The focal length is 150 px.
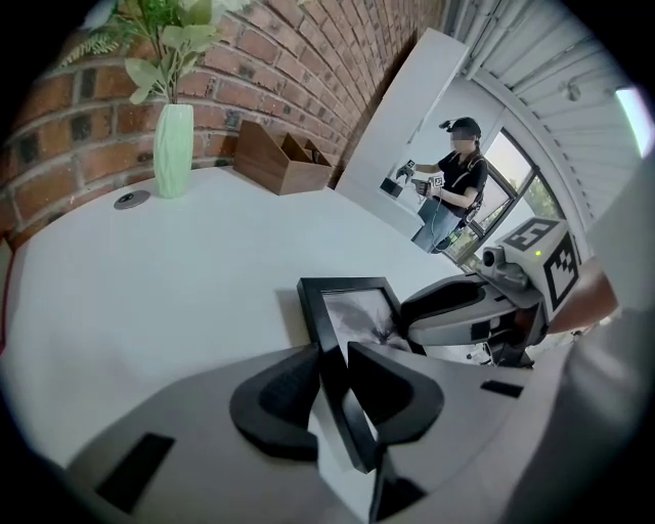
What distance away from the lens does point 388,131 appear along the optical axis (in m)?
0.67

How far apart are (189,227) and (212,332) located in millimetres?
130

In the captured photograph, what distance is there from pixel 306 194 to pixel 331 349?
33.5 cm

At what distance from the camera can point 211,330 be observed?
0.09 m

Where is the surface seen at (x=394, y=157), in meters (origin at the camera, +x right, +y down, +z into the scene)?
(0.363, -0.609, 0.731)

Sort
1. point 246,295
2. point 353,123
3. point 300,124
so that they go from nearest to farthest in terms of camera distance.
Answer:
point 246,295, point 300,124, point 353,123

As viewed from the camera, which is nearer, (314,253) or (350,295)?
(350,295)

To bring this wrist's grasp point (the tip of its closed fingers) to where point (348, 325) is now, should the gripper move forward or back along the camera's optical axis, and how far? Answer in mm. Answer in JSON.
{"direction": "forward", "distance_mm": 21}

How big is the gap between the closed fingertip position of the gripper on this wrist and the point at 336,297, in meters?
0.04

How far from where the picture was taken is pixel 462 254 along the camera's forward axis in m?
2.12

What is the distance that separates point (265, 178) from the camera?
27.6 centimetres

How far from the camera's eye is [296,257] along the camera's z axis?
186 millimetres

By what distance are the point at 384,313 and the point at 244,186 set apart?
31.9 centimetres

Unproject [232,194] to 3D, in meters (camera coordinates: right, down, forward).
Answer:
(-0.163, -0.118, 0.222)

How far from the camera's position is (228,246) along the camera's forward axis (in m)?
0.15

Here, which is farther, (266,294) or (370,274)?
(370,274)

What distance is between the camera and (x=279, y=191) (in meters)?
0.28

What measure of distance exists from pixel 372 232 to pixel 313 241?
0.603 ft

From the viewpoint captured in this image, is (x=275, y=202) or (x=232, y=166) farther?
(x=232, y=166)

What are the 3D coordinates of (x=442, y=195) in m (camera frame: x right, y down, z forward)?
(0.687, -0.422, 0.777)

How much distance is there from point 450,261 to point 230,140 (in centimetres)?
299.7

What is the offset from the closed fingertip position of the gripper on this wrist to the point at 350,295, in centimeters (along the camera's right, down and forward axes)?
(1.2, -2.4, 3.8)

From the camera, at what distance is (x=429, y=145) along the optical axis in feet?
4.63

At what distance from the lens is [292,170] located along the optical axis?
0.862 feet

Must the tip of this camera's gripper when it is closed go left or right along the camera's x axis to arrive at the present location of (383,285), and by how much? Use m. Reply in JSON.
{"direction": "right", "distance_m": 0.052}

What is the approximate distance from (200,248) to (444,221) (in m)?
1.19

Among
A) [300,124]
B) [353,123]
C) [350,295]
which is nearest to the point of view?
[350,295]
